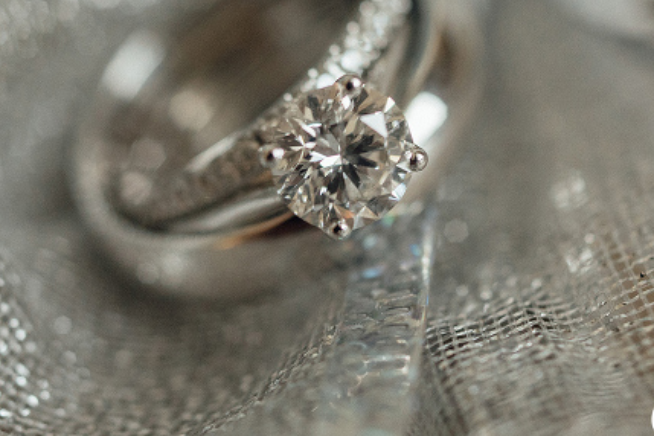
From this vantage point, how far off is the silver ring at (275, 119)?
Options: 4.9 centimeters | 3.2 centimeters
4.9 centimeters
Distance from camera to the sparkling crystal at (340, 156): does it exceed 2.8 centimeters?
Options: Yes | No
Yes
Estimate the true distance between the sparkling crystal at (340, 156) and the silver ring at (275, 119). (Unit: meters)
0.004 meters.
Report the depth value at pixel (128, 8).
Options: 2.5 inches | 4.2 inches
2.5 inches
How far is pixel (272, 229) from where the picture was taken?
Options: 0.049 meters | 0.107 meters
0.049 meters
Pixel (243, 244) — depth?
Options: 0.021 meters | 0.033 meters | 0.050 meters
0.050 meters
